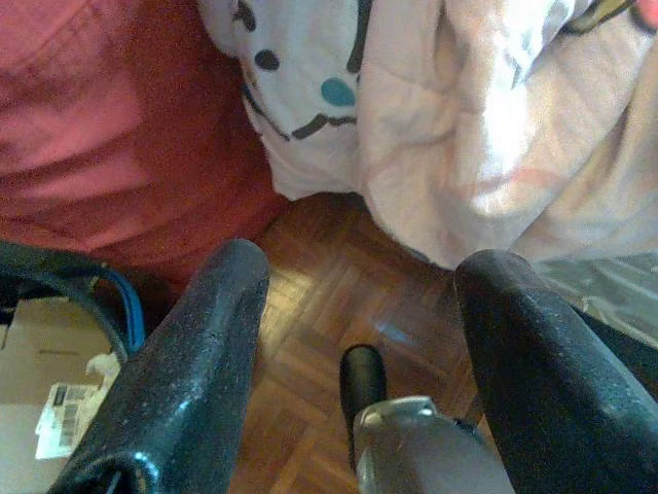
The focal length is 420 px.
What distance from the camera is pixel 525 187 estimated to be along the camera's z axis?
0.827ft

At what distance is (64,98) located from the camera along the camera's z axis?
26.8 cm

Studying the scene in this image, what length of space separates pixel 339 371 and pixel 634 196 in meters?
0.498

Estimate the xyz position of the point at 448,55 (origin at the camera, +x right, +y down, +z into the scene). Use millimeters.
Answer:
(69, -109, 234)

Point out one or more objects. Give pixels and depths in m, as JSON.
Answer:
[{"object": "floor", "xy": [329, 310], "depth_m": 0.670}]

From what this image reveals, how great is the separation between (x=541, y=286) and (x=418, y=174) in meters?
0.237

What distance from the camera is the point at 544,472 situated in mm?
65

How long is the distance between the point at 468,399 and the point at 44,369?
572mm

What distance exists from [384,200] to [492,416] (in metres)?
0.276

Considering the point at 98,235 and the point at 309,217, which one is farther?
the point at 309,217

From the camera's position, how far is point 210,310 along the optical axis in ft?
0.230

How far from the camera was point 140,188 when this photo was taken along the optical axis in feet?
1.290

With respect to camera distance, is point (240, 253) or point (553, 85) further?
point (553, 85)

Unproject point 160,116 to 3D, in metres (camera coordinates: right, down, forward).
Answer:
(-0.143, -0.111, 0.357)

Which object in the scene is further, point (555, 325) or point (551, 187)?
point (551, 187)

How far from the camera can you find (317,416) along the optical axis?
649 millimetres

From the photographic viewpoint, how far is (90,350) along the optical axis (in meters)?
0.487

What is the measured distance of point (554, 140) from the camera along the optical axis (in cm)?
23.9
